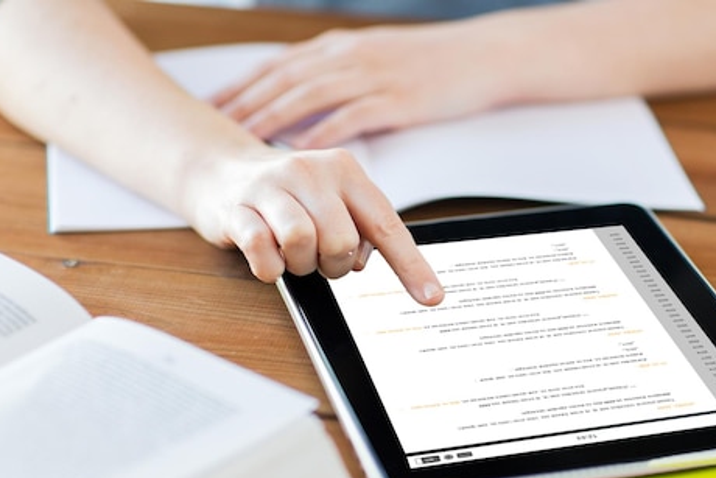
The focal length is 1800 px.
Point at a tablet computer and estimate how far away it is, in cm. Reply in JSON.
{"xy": [540, 358], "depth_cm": 84.6}
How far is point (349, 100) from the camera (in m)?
1.081
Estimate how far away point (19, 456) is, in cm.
73.6
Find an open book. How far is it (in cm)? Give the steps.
Position in the image: (427, 156)
Edge pixels: (49, 161), (674, 156)
Span in the image = sqrt((674 - 49)^2 + (161 - 156)^2) = 625 px
Real span: about 36.5 cm
Depth = focal length * real span / span in the image = 1800 * 36.5 / 625 = 105.1 cm
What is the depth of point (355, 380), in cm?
82.4
